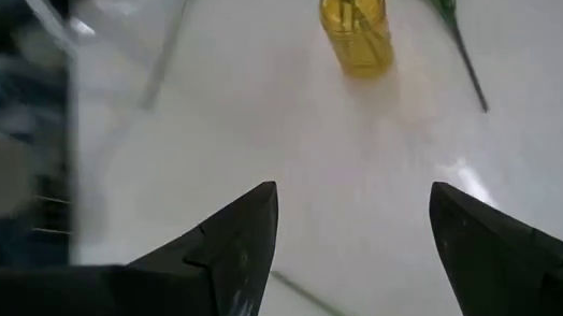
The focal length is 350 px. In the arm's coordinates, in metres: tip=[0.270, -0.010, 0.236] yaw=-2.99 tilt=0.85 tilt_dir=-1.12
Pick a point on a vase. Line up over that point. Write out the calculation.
Vase: at (351, 2)
Where the gripper would land: (417, 265)
Error right in the picture ≈ -0.026 m
Error up in the picture ≈ 0.213 m
Picture right, in the arm's axes = (cos(yaw), sin(yaw)) = (cos(-2.99), sin(-2.99)) = (-0.989, -0.151)
Picture up, in the arm's axes = (-sin(yaw), cos(yaw)) = (0.151, -0.989)
Move = error right * picture right + error up * picture up = -0.026 * (-0.989, -0.151) + 0.213 * (0.151, -0.989) = (0.058, -0.207) m
Target = tip + move = (0.270, -0.010) + (0.058, -0.207) = (0.328, -0.217) m
Distance to move = sqrt(0.058^2 + (-0.207)^2) = 0.215 m
Lined up already (within 0.02 m)? 0.215 >= 0.02, so no
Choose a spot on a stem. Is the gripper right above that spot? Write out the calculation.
Stem: at (453, 20)
Where the gripper would land: (417, 265)
Error right in the picture ≈ 0.068 m
Error up in the picture ≈ 0.261 m
Picture right, in the arm's axes = (cos(yaw), sin(yaw)) = (cos(-2.99), sin(-2.99)) = (-0.989, -0.151)
Picture up, in the arm's axes = (-sin(yaw), cos(yaw)) = (0.151, -0.989)
Move = error right * picture right + error up * picture up = 0.068 * (-0.989, -0.151) + 0.261 * (0.151, -0.989) = (-0.028, -0.268) m
Target = tip + move = (0.270, -0.010) + (-0.028, -0.268) = (0.242, -0.278) m
Distance to move = sqrt((-0.028)^2 + (-0.268)^2) = 0.269 m
Lined up (within 0.02 m)? 0.269 >= 0.02, so no
